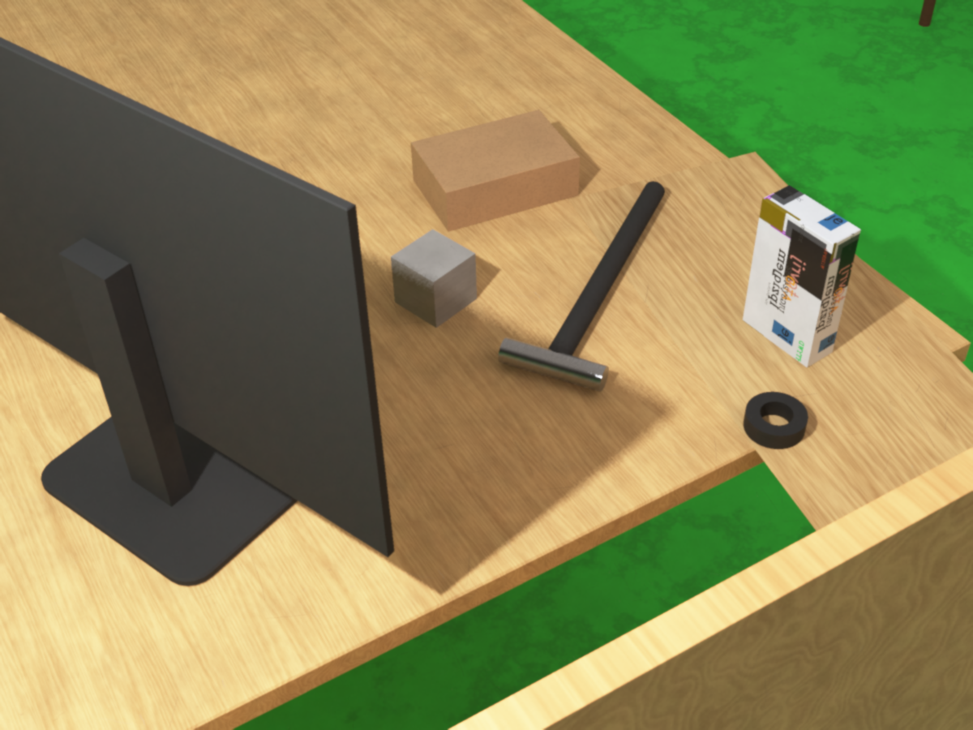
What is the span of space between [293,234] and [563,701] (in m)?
0.398

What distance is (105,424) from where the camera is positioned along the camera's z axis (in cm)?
123.3

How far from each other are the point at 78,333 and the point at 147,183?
28.4 centimetres

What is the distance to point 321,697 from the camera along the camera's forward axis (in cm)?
174.4

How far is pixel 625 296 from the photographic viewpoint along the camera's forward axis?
137.3 cm

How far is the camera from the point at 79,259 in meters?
0.988

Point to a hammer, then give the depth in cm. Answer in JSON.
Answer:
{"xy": [586, 307], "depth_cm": 132.3}

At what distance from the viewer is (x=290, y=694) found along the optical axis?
104.6 cm

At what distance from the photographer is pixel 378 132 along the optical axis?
1.615 metres

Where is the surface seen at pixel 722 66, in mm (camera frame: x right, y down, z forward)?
(550, -696, 2936)

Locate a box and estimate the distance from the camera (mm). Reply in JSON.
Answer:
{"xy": [799, 274], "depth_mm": 1233}

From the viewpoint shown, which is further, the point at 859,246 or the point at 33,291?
the point at 859,246

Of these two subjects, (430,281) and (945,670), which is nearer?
(945,670)

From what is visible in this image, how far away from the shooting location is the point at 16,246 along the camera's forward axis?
110.6 cm

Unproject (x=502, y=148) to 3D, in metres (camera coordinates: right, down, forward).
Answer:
(0.019, -0.255, 1.485)

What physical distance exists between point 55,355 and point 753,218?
79.3cm

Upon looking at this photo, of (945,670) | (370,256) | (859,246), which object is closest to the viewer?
(945,670)

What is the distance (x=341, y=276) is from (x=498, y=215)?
0.687 meters

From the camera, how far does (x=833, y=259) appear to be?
1191 mm
